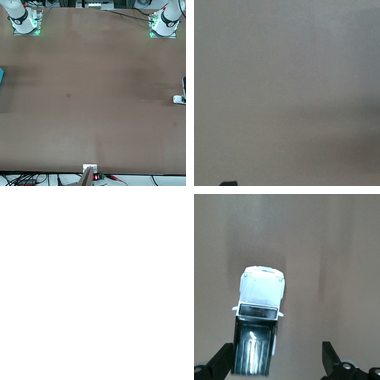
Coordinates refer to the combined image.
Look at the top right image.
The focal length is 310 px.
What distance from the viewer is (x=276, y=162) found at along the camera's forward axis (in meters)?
0.666

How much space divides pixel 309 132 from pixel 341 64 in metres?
0.153

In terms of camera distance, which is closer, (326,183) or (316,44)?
(316,44)

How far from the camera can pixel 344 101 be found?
61.4 centimetres

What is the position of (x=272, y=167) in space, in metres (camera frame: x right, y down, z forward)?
(-0.028, 0.155, 0.670)

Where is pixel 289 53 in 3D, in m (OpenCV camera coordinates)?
(0.006, -0.079, 0.624)

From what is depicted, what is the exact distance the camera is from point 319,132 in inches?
25.04

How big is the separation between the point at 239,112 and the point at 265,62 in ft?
0.384

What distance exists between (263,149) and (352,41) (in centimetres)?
28.7

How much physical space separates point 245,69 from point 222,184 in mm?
503

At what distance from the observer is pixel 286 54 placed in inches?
24.65

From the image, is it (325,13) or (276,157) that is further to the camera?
(276,157)

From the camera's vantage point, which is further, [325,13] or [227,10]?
[227,10]

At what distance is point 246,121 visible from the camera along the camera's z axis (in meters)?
0.666

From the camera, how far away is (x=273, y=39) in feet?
2.057

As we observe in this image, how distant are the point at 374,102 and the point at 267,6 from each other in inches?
11.13

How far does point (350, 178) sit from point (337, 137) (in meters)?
0.090

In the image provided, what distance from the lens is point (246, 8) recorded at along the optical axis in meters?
0.629

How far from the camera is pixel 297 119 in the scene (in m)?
0.641

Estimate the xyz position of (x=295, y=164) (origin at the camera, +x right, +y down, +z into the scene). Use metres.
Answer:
(0.019, 0.148, 0.658)

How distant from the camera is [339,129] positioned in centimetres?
62.6
